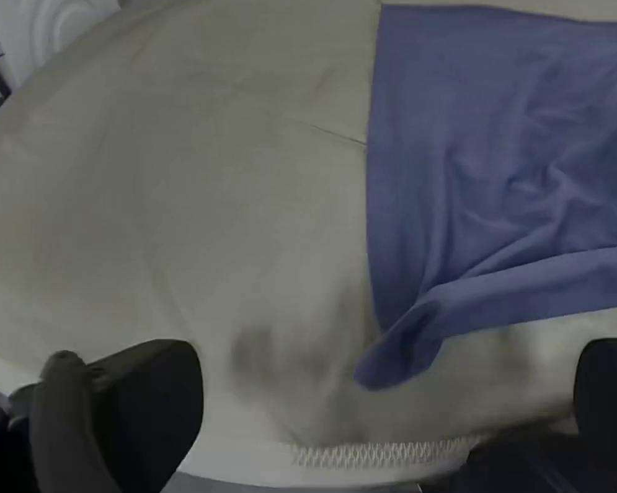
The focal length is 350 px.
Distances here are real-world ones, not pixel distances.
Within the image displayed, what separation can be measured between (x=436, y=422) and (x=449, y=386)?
21mm

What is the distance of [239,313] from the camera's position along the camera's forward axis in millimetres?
204

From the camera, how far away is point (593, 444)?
0.186 feet

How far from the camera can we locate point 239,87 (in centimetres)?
35.7

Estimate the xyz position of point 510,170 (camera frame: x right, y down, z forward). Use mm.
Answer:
(140, -51, 214)

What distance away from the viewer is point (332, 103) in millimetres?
307

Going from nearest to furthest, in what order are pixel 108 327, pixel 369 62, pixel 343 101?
pixel 108 327, pixel 343 101, pixel 369 62

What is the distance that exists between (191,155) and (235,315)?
0.162 m

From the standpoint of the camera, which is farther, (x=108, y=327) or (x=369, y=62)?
(x=369, y=62)

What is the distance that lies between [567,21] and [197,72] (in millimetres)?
548

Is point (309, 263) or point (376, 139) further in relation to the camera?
point (376, 139)

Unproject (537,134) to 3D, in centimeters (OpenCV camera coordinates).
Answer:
(17.9, -8.5, 22.6)

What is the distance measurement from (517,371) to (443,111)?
0.704 feet

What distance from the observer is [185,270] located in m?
0.227

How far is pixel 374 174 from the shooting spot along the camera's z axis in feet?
0.790

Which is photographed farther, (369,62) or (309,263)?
(369,62)

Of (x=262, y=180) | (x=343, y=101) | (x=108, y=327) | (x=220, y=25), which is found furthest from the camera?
(x=220, y=25)

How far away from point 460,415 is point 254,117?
290 millimetres

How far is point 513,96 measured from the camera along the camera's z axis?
0.258m

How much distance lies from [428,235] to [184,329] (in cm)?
15.7

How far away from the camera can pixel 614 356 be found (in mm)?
61

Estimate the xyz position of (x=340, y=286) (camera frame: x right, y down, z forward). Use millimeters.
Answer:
(18, 23, 200)

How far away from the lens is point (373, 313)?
0.619ft
